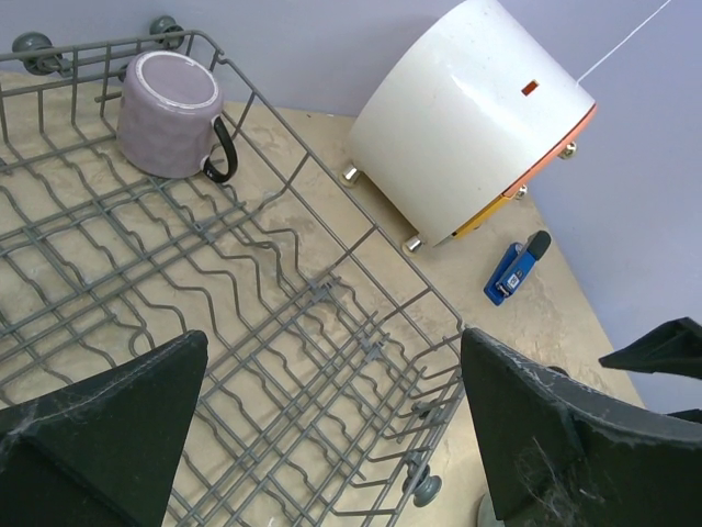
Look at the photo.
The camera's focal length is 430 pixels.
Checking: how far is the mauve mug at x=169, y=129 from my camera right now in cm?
about 37.5 cm

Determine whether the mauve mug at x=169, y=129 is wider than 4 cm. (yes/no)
yes

